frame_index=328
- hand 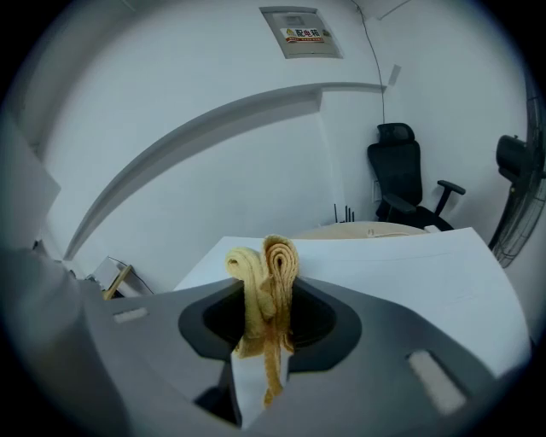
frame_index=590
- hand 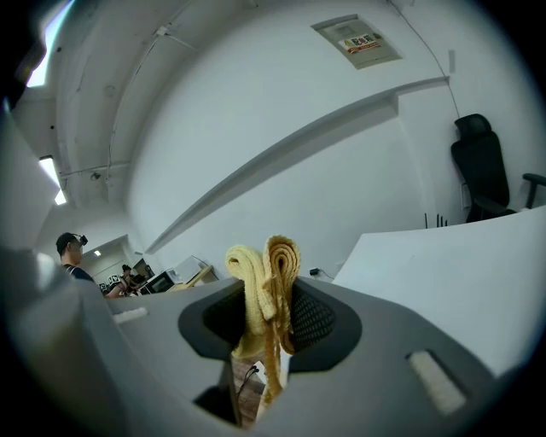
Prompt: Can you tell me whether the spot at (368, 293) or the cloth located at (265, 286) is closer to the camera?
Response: the cloth located at (265, 286)

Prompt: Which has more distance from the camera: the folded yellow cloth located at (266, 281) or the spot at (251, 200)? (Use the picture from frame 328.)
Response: the spot at (251, 200)

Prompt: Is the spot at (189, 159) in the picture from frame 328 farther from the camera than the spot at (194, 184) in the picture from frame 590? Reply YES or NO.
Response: NO

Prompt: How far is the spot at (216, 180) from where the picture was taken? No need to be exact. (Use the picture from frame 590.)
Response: around 1022 mm

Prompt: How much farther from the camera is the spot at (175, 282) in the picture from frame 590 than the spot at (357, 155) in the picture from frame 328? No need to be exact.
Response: 629 mm

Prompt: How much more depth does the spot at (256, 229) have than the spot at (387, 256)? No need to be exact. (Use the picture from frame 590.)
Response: around 1028 mm

